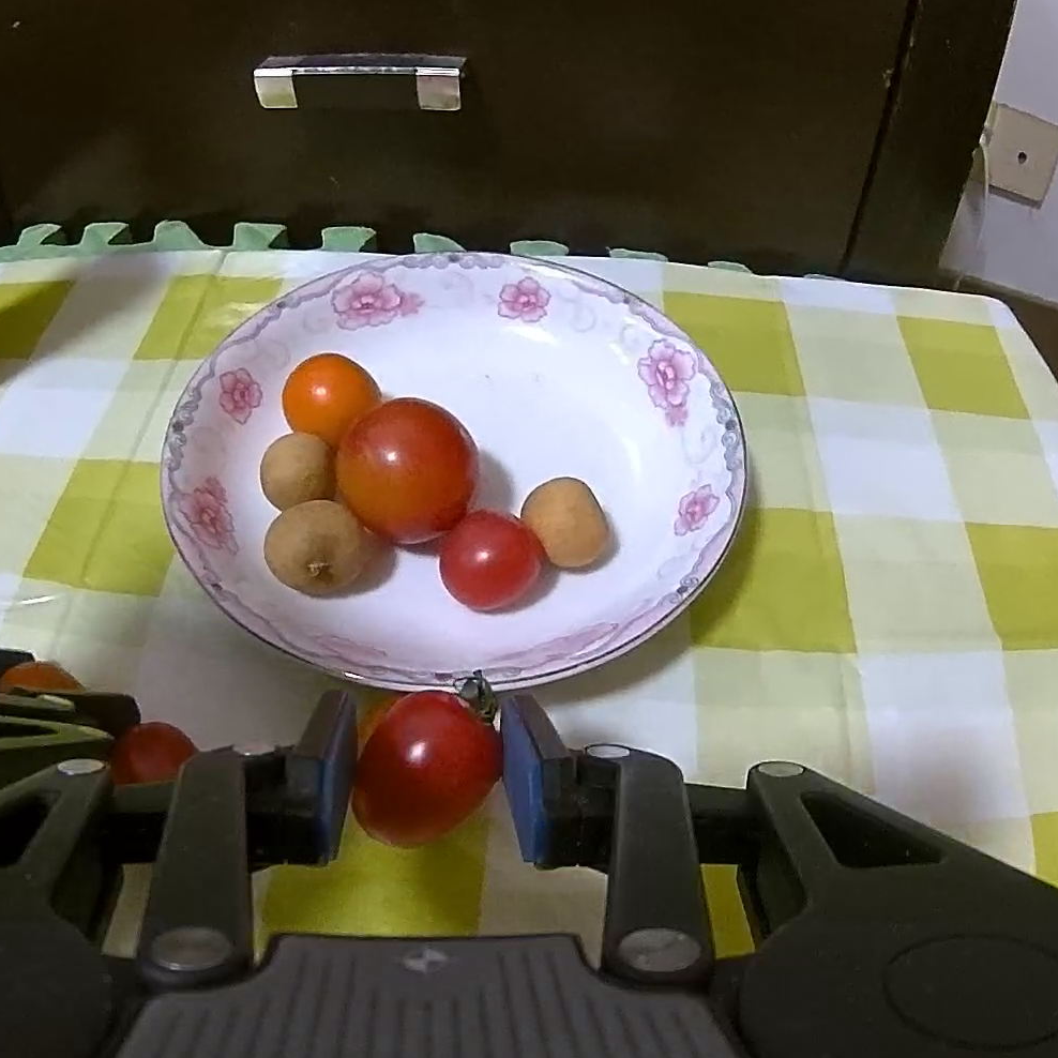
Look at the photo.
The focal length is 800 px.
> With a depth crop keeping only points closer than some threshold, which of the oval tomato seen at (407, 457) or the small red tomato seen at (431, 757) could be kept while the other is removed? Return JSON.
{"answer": "the small red tomato"}
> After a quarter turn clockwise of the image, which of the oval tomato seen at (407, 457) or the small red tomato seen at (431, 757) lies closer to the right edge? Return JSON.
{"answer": "the oval tomato"}
